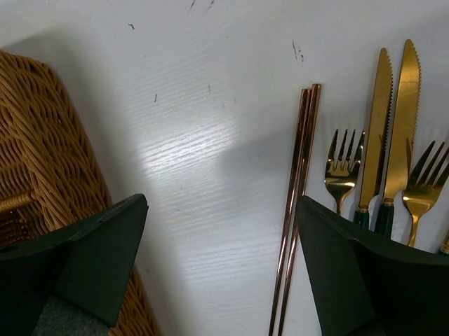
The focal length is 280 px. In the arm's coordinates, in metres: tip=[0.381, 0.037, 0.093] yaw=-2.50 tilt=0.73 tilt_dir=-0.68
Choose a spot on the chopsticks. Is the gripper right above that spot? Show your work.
Chopsticks: pixel (297, 189)
Spot straight below the gripper: (245, 173)
Error right in the picture ≈ 0.042 m
Error up in the picture ≈ -0.012 m
Picture right, in the arm's axes = (cos(yaw), sin(yaw)) = (cos(-2.50), sin(-2.50)) = (-0.801, -0.598)
Picture up, in the arm's axes = (-sin(yaw), cos(yaw)) = (0.598, -0.801)
Move = error right × picture right + error up × picture up = 0.042 × (-0.801, -0.598) + (-0.012) × (0.598, -0.801) = (-0.041, -0.016) m
Target = tip + move = (0.381, 0.037) + (-0.041, -0.016) = (0.340, 0.021) m
Length of the move = √((-0.041)² + (-0.016)²) = 0.044 m
Lined up (within 0.02 m)? 0.044 ≥ 0.02, so no
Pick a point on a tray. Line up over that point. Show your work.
Tray: pixel (41, 140)
Spot straight below the gripper: (245, 173)
Error right in the picture ≈ -0.140 m
Error up in the picture ≈ 0.028 m
Picture right, in the arm's axes = (cos(yaw), sin(yaw)) = (cos(-2.50), sin(-2.50)) = (-0.801, -0.598)
Picture up, in the arm's axes = (-sin(yaw), cos(yaw)) = (0.598, -0.801)
Move = error right × picture right + error up × picture up = -0.140 × (-0.801, -0.598) + 0.028 × (0.598, -0.801) = (0.129, 0.061) m
Target = tip + move = (0.381, 0.037) + (0.129, 0.061) = (0.510, 0.098) m
Length of the move = √(0.129² + 0.061²) = 0.143 m
Lined up already (within 0.02 m)? 0.143 ≥ 0.02, so no
